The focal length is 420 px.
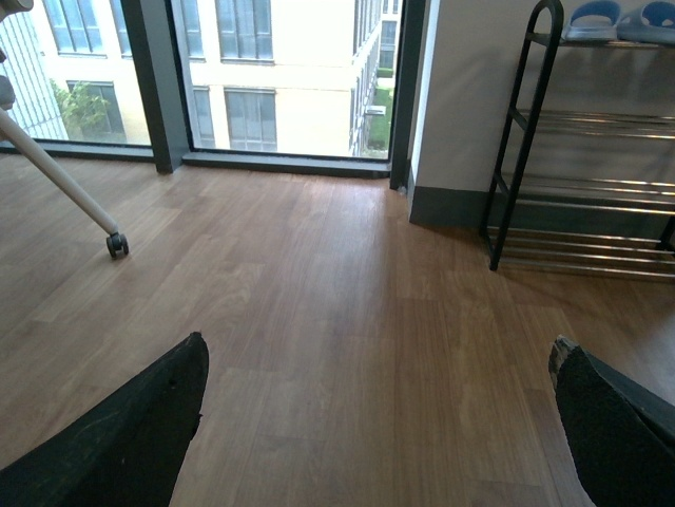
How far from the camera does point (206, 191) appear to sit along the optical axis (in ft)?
4.78

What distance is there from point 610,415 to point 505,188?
41.41 inches

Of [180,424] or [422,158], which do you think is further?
[422,158]

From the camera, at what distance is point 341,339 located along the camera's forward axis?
2.686 feet

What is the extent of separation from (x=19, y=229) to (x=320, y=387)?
109.6 cm

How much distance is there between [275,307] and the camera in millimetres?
902

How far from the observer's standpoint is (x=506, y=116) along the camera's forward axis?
104.4cm

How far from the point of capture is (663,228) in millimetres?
1108

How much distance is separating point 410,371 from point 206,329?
0.41 m

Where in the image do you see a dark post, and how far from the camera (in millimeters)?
[154, 85], 1466 millimeters

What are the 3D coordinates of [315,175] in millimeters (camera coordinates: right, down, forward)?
(-79, -311, 1573)

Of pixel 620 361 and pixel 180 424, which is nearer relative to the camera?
pixel 180 424

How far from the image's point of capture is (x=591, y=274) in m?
1.00

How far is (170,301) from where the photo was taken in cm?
92.5

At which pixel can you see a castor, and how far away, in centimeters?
[117, 244], 108.9 centimeters

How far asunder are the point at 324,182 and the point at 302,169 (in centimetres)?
13.6

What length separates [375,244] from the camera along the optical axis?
1.13 metres

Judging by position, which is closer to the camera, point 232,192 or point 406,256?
point 406,256

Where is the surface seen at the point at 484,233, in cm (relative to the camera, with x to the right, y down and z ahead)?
(40.5, -7.0, 115.4)
